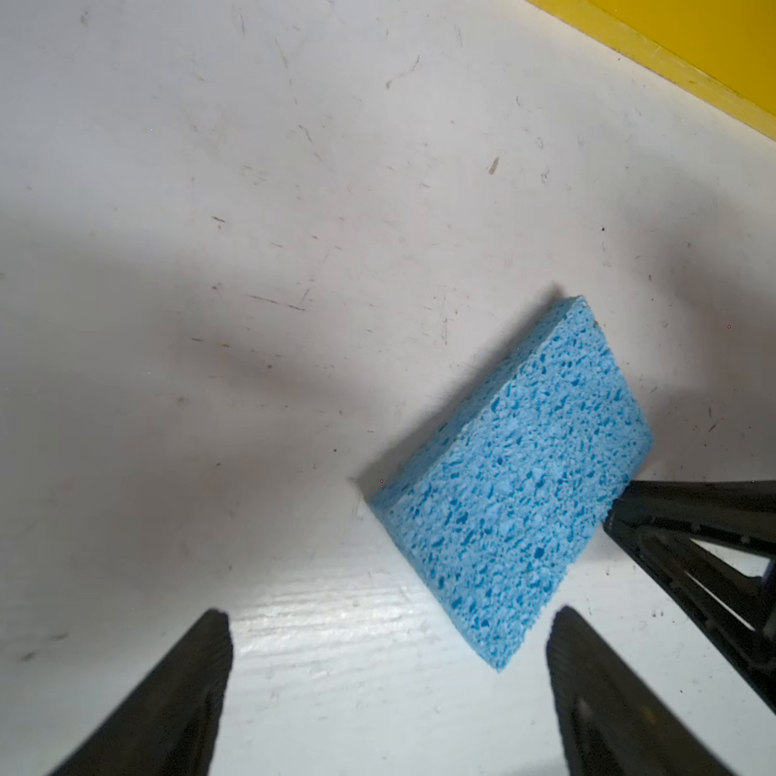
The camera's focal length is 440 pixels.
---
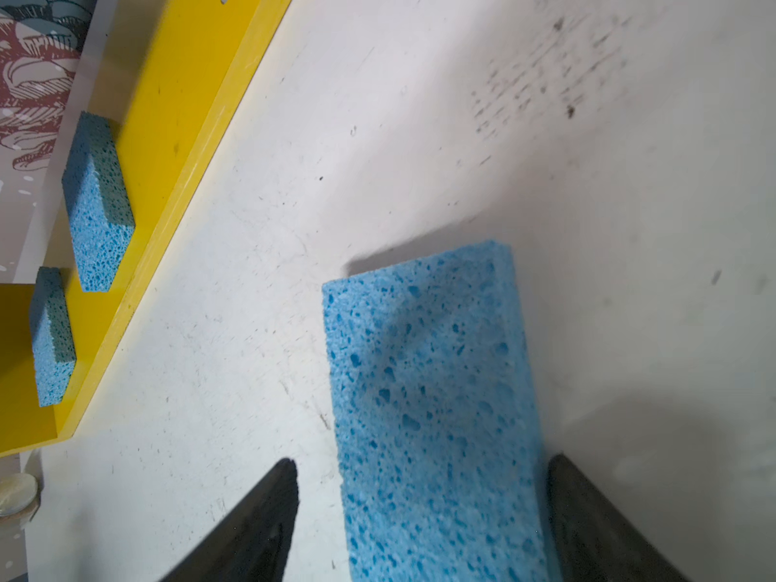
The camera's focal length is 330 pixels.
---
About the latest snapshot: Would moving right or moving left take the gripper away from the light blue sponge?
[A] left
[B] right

B

